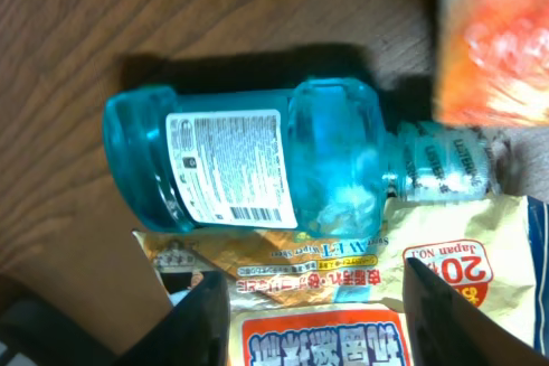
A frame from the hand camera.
**Question:** If the robot picked up the bag near <464, 260>, would it need to carry it left or right to reach the bottle near <239, 155>?
(A) left (B) right
**Answer:** (A) left

**Question:** In the frame, which way do you look from the bottle near <239, 155> to find the bag near <464, 260>: down or up?
(A) down (B) up
**Answer:** (A) down

